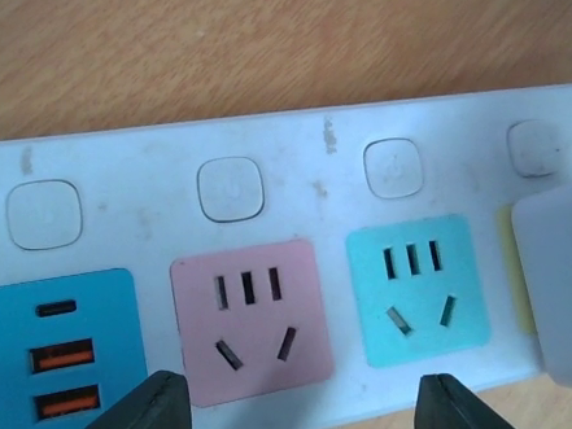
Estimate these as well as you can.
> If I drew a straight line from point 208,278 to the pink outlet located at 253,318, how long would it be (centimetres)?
1.4 centimetres
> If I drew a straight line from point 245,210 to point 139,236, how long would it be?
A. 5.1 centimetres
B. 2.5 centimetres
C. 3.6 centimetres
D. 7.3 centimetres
B. 2.5 centimetres
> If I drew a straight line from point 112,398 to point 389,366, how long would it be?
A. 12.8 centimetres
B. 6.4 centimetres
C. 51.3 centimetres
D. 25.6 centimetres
B. 6.4 centimetres
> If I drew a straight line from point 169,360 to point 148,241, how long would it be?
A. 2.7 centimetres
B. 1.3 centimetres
A. 2.7 centimetres
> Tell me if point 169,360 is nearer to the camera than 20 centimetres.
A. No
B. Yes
B. Yes
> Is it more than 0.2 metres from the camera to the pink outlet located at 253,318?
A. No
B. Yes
A. No
